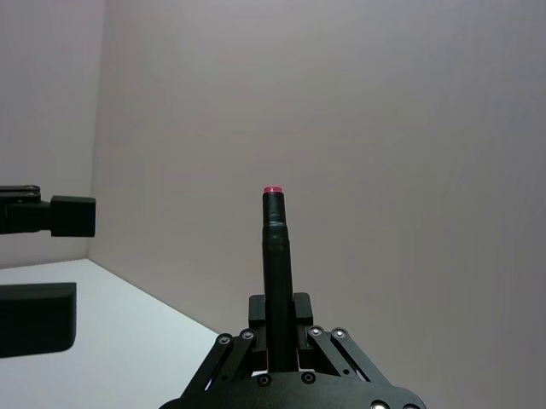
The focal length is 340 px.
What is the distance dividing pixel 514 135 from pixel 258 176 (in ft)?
1.069

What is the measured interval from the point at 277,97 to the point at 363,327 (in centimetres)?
34.0

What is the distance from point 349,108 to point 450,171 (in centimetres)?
14.5

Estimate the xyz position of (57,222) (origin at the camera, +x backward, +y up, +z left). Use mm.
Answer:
(-164, -9, 105)

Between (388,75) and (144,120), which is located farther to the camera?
(144,120)

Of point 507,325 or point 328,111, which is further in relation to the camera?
point 328,111

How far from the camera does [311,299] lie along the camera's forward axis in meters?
0.469

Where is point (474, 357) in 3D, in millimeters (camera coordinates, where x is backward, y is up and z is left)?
(-350, -161, -214)

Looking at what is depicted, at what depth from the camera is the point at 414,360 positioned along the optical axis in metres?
0.387

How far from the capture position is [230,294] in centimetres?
56.3

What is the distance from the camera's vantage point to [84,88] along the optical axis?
74.4cm

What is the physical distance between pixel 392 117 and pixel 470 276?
0.197 metres

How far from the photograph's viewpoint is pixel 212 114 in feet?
1.905

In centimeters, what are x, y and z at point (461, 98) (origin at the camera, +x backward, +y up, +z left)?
(-35.2, 11.3, -20.0)

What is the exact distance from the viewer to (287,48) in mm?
485

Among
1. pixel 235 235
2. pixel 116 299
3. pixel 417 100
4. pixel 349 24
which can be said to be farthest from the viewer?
pixel 116 299

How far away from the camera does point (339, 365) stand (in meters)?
0.117

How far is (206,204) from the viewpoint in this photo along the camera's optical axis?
1.953 feet

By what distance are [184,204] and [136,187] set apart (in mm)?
169

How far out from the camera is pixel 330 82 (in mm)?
444

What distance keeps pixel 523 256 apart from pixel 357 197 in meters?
0.180

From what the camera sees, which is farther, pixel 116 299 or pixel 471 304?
pixel 116 299

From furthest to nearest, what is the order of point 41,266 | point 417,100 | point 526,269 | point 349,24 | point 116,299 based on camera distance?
1. point 41,266
2. point 116,299
3. point 349,24
4. point 417,100
5. point 526,269
